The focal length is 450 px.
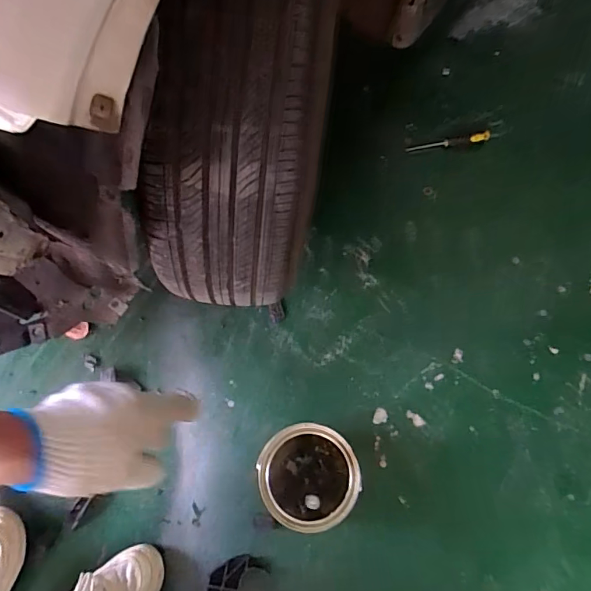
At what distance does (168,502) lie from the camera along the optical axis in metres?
0.853

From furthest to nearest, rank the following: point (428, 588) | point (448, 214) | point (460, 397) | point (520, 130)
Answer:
1. point (520, 130)
2. point (448, 214)
3. point (460, 397)
4. point (428, 588)

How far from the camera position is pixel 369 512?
84.7cm

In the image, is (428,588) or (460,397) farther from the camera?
(460,397)

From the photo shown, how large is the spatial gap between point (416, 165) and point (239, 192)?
0.721 meters

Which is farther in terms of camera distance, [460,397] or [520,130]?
[520,130]

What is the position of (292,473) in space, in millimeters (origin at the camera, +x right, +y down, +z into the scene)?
(-5, 340, 867)

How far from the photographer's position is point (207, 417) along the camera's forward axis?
918mm

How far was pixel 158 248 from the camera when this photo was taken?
1.925ft

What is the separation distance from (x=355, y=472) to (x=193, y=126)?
55.9 centimetres

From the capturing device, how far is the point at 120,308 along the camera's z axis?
32.29 inches

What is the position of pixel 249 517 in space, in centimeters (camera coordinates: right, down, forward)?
(-8.6, 41.1, 84.3)

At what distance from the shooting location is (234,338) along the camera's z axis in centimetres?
96.7

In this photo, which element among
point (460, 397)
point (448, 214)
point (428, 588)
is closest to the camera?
point (428, 588)

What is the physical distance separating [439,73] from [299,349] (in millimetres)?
855

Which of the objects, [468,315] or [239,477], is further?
[468,315]

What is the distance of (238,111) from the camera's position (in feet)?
1.553

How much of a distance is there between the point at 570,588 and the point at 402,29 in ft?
3.461

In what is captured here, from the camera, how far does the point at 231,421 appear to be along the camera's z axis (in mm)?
916

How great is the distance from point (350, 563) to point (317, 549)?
6.4cm

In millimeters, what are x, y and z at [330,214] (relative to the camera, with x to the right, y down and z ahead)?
(82, -193, 1076)

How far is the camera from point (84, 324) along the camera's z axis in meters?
0.969

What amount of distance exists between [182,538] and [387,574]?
1.235 feet
